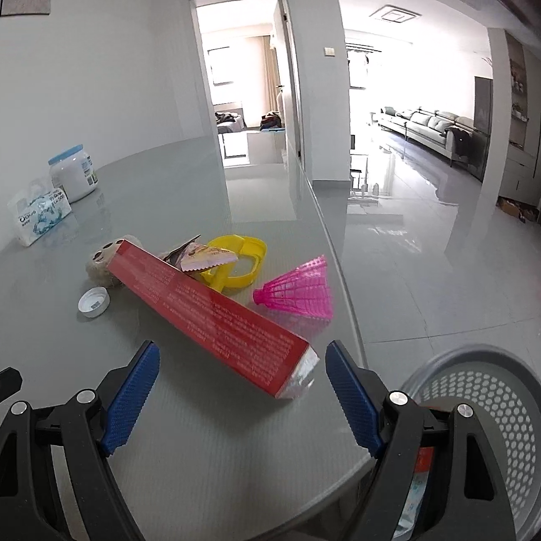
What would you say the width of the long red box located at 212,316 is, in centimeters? 3.4 centimeters
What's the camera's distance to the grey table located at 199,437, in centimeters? 15.4 centimeters
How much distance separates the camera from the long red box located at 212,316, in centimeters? 15.6 centimeters
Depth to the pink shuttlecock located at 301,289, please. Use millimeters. 200 millimeters
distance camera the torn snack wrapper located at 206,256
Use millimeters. 187 millimeters
